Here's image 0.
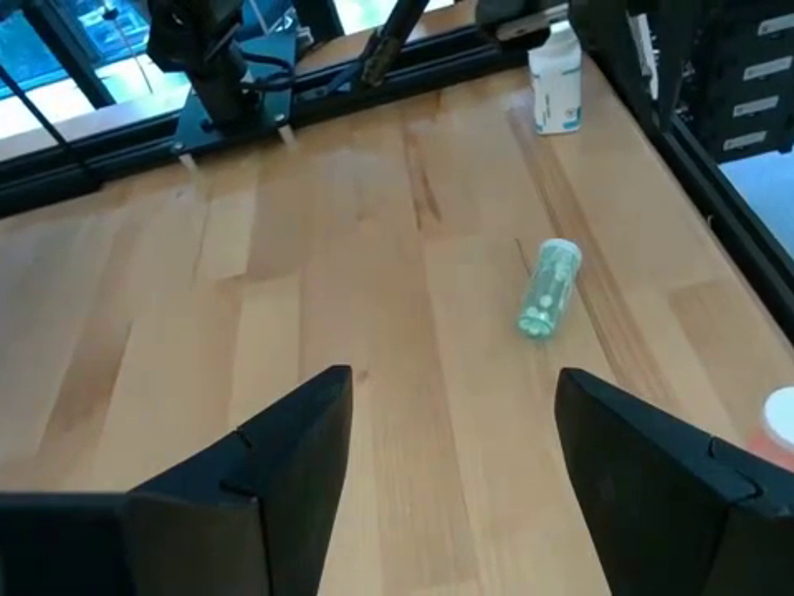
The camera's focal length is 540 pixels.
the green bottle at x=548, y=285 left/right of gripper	right
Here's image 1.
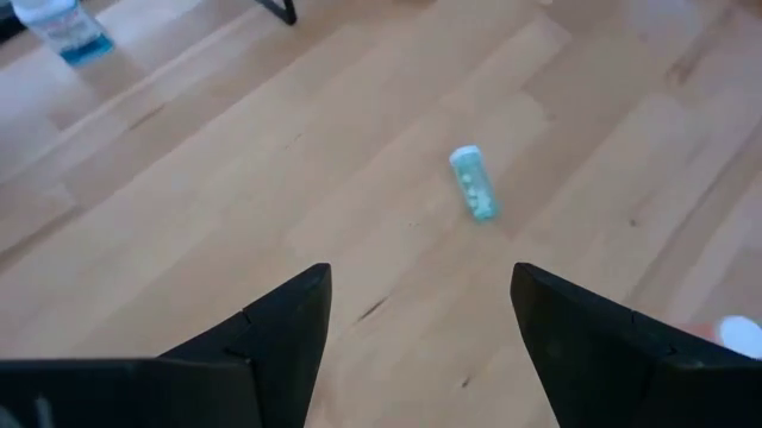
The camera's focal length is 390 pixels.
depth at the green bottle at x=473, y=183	34.1 cm
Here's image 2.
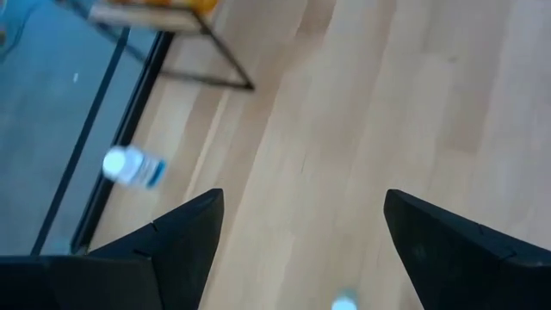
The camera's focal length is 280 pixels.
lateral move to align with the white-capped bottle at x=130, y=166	22.4 cm to the left
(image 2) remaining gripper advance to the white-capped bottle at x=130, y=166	27.4 cm
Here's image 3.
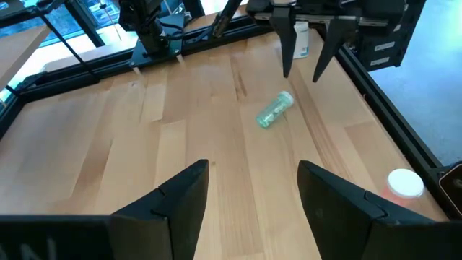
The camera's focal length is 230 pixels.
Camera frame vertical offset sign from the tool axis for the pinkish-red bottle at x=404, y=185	down
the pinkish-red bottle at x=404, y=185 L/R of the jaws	right
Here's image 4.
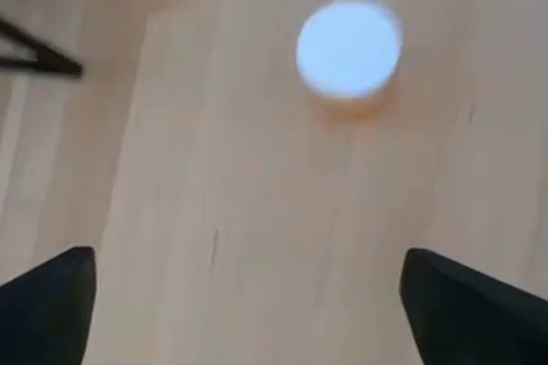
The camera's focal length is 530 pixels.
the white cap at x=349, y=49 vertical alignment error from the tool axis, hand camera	3.3 cm up
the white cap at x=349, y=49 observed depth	23.7 cm
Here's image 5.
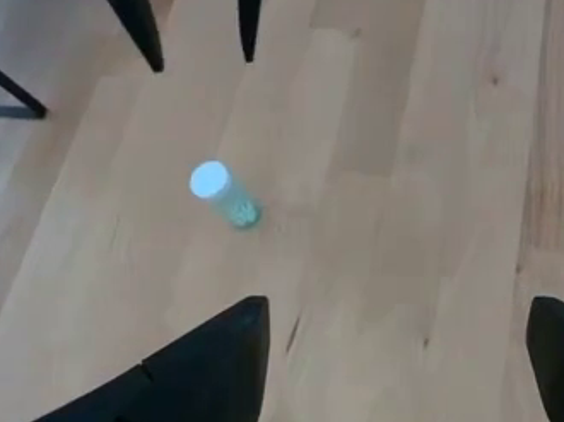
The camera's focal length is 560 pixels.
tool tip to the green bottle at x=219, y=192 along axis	24.5 cm
